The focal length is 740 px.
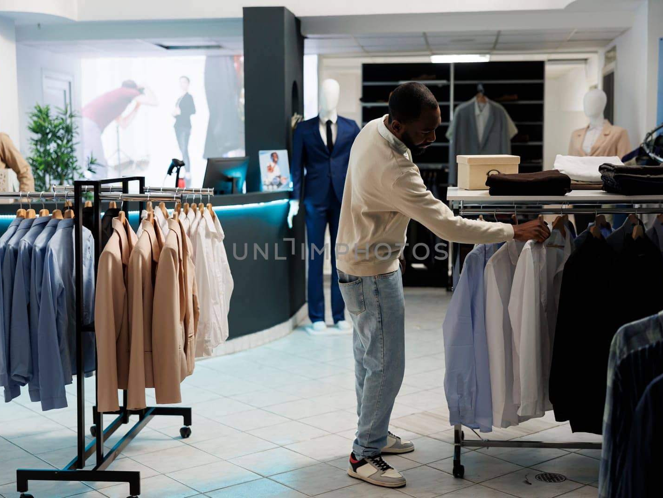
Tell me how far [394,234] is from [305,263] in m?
4.16

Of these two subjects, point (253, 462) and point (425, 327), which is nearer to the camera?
point (253, 462)

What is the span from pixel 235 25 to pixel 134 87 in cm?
345

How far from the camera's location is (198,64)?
1037 centimetres

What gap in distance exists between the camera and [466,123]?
7.88m

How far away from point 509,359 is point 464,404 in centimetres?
27

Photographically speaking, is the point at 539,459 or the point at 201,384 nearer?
the point at 539,459

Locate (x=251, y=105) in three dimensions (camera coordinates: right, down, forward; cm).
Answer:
(-67, -121, 626)

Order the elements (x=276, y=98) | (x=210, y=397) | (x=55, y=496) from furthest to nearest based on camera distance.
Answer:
(x=276, y=98)
(x=210, y=397)
(x=55, y=496)

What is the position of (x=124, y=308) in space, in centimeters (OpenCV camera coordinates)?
(-82, 23, 294)

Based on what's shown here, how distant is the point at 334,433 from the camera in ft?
12.4

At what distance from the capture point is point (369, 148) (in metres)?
2.93

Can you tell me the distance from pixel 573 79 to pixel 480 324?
7584 millimetres

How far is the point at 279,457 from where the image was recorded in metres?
3.46

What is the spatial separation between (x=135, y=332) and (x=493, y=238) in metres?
1.45

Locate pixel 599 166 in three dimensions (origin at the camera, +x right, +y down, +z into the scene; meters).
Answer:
(1.17, -0.36, 3.23)

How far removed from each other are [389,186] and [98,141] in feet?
28.4

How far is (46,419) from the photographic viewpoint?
4023mm

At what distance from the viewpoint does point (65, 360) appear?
3044 mm

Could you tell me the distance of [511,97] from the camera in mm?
8394

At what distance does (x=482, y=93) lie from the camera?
7.95 metres

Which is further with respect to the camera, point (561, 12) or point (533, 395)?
point (561, 12)

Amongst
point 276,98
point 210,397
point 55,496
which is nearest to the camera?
point 55,496
